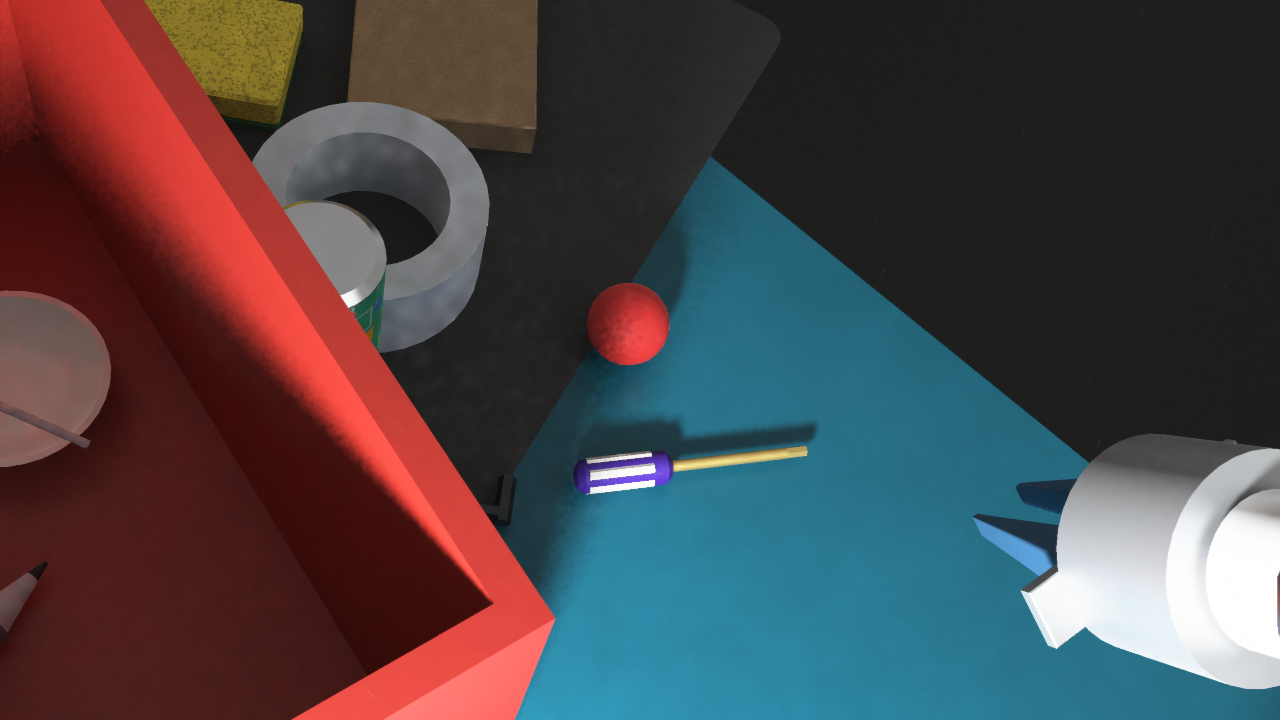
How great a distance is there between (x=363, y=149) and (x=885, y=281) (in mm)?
1073

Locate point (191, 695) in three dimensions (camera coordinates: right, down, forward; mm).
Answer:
(-185, 139, 644)

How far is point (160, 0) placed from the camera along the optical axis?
79.1 centimetres

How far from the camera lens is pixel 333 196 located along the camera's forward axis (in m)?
0.782

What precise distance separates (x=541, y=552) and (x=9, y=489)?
23.2 cm

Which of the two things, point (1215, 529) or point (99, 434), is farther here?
point (99, 434)

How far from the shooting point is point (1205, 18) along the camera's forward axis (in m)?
2.061

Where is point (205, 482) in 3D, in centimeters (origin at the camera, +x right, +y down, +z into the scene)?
(-19.3, 5.4, 69.1)

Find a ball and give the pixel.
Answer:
(628,324)

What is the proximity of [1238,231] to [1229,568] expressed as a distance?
5.039 ft

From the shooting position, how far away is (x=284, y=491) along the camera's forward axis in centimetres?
64.0

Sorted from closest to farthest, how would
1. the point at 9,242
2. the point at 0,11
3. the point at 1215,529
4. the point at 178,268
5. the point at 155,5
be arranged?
the point at 1215,529, the point at 178,268, the point at 0,11, the point at 9,242, the point at 155,5

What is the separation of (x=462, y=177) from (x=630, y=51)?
16.8cm

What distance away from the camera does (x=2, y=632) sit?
2.064ft

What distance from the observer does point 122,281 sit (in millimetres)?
733

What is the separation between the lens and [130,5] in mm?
542

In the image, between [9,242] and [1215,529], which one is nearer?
[1215,529]

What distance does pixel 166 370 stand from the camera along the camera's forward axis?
2.343ft
